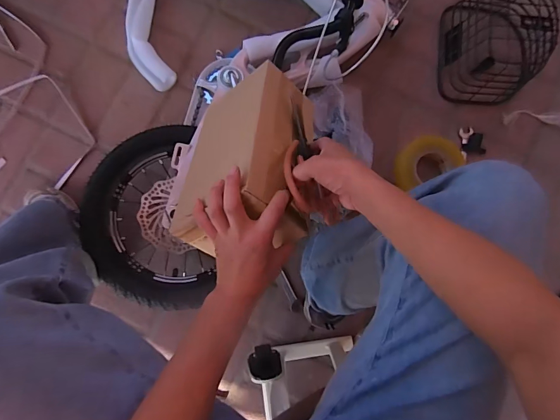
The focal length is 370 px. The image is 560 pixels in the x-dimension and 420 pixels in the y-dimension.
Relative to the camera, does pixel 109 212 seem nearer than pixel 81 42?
Yes

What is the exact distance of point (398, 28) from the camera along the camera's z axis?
0.798 m

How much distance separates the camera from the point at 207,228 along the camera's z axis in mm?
452

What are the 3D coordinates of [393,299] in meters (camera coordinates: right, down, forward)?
(0.136, 0.105, 0.437)

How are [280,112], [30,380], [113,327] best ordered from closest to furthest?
[30,380] < [113,327] < [280,112]

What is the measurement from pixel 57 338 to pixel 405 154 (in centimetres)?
66.8

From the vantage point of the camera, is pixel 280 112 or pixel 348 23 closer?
pixel 280 112

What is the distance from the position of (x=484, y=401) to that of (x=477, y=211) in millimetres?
194

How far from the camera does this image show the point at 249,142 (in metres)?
0.461

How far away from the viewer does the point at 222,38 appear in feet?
2.745

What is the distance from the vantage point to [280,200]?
431mm

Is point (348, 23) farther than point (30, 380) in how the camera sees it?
Yes

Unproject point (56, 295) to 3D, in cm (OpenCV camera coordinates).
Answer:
(-24.7, 9.4, 43.6)

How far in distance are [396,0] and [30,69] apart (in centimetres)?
80.9

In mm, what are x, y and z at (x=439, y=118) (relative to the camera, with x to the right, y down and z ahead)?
(370, -212, 825)

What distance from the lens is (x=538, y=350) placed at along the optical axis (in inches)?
10.76

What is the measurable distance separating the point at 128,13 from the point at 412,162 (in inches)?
26.83

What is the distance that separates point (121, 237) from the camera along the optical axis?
27.72 inches

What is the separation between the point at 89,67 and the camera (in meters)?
0.819

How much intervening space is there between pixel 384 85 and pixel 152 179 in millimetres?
539

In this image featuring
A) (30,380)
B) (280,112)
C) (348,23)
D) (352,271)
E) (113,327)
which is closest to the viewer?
(30,380)

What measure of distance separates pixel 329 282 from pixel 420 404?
0.291 m

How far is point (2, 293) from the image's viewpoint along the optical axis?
36.0 centimetres
